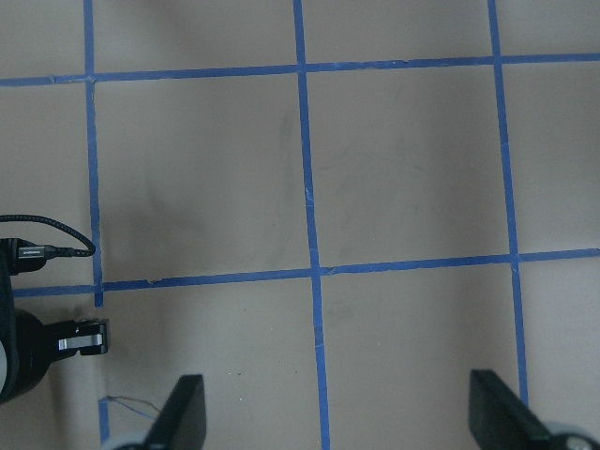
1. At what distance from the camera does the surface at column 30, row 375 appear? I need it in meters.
Estimated at 0.354 m.
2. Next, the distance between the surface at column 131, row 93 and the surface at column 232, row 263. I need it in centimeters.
Roughly 22.7 cm in a straight line.
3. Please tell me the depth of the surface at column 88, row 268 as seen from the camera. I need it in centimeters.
It's about 49.1 cm away.
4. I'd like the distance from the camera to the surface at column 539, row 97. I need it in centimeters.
It's roughly 52.6 cm from the lens.
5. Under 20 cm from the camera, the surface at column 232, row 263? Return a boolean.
false
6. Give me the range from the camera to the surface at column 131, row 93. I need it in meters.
Looks like 0.499 m.
